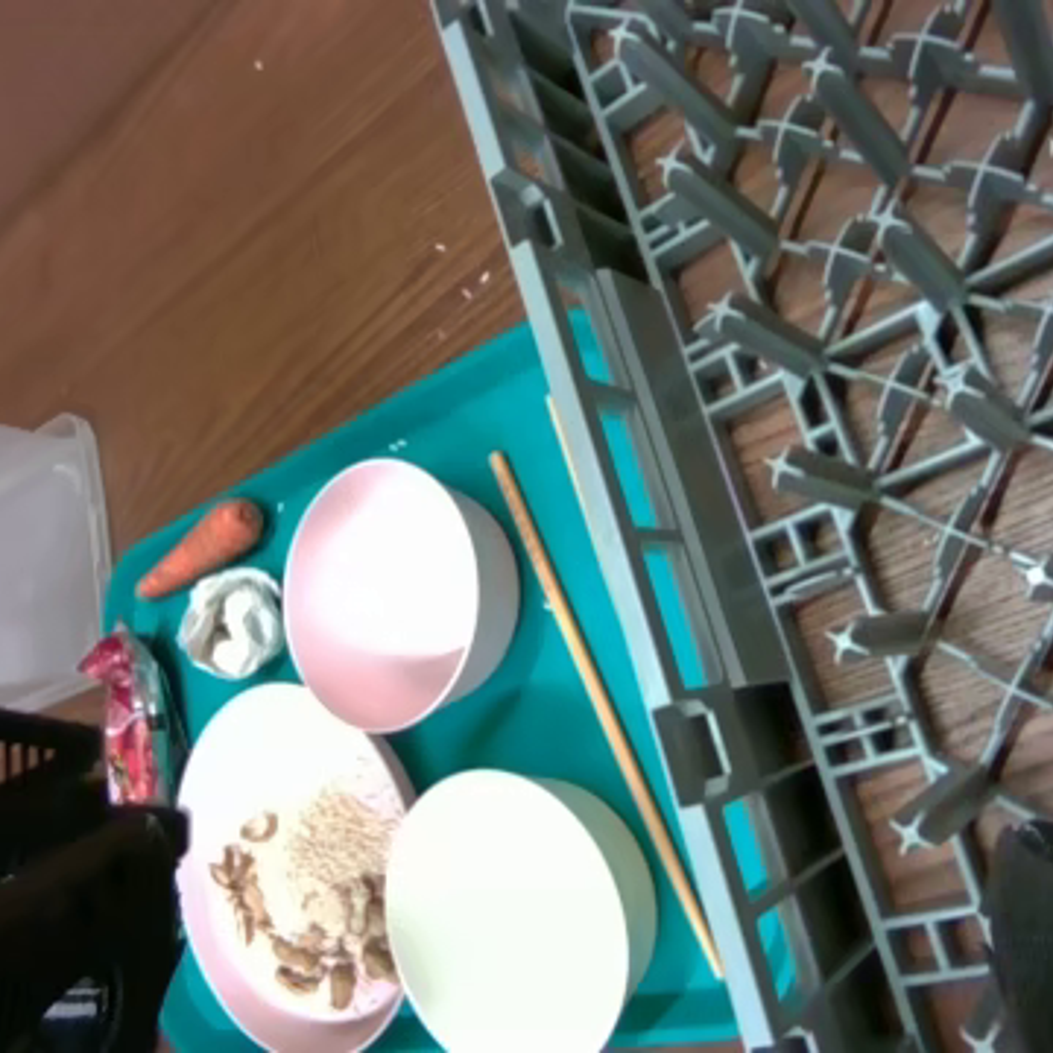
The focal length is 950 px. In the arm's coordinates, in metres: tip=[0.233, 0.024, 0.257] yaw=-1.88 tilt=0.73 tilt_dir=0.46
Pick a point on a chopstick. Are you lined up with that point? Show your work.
Chopstick: at (504, 469)
Going straight down, the gripper lands at: (999, 677)
Error right in the image ≈ -0.212 m
Error up in the image ≈ 0.083 m
Image right, in the arm's axes = (cos(yaw), sin(yaw)) = (cos(-1.88), sin(-1.88)) = (-0.304, -0.953)
Image up, in the arm's axes = (-sin(yaw), cos(yaw)) = (0.953, -0.304)
Move = error right × image right + error up × image up = -0.212 × (-0.304, -0.953) + 0.083 × (0.953, -0.304) = (0.144, 0.177) m
Goal = tip + move = (0.233, 0.024) + (0.144, 0.177) = (0.377, 0.201) m
Distance to move = √(0.144² + 0.177²) = 0.228 m
Lined up (within 0.02 m)? 0.228 ≥ 0.02, so no
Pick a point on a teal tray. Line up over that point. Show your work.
Teal tray: at (522, 726)
Going straight down, the gripper lands at: (999, 677)
Error right in the image ≈ -0.203 m
Error up in the image ≈ -0.034 m
Image right, in the arm's axes = (cos(yaw), sin(yaw)) = (cos(-1.88), sin(-1.88)) = (-0.304, -0.953)
Image up, in the arm's axes = (-sin(yaw), cos(yaw)) = (0.953, -0.304)
Move = error right × image right + error up × image up = -0.203 × (-0.304, -0.953) + (-0.034) × (0.953, -0.304) = (0.029, 0.204) m
Goal = tip + move = (0.233, 0.024) + (0.029, 0.204) = (0.262, 0.228) m
Distance to move = √(0.029² + 0.204²) = 0.206 m
Lined up already (within 0.02 m)? 0.206 ≥ 0.02, so no
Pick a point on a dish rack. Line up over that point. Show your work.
Dish rack: at (1036, 273)
Going straight down, the gripper lands at: (999, 677)
Error right in the image ≈ 0.014 m
Error up in the image ≈ 0.133 m
Image right, in the arm's axes = (cos(yaw), sin(yaw)) = (cos(-1.88), sin(-1.88)) = (-0.304, -0.953)
Image up, in the arm's axes = (-sin(yaw), cos(yaw)) = (0.953, -0.304)
Move = error right × image right + error up × image up = 0.014 × (-0.304, -0.953) + 0.133 × (0.953, -0.304) = (0.122, -0.054) m
Goal = tip + move = (0.233, 0.024) + (0.122, -0.054) = (0.355, -0.030) m
Distance to move = √(0.122² + (-0.054)²) = 0.133 m
Lined up already (within 0.02 m)? 0.133 ≥ 0.02, so no
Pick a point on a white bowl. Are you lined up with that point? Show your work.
White bowl: at (522, 890)
Going straight down, the gripper lands at: (999, 677)
Error right in the image ≈ -0.175 m
Error up in the image ≈ -0.092 m
Image right, in the arm's axes = (cos(yaw), sin(yaw)) = (cos(-1.88), sin(-1.88)) = (-0.304, -0.953)
Image up, in the arm's axes = (-sin(yaw), cos(yaw)) = (0.953, -0.304)
Move = error right × image right + error up × image up = -0.175 × (-0.304, -0.953) + (-0.092) × (0.953, -0.304) = (-0.034, 0.195) m
Goal = tip + move = (0.233, 0.024) + (-0.034, 0.195) = (0.199, 0.219) m
Distance to move = √((-0.034)² + 0.195²) = 0.198 m
Lined up (within 0.02 m)? 0.198 ≥ 0.02, so no
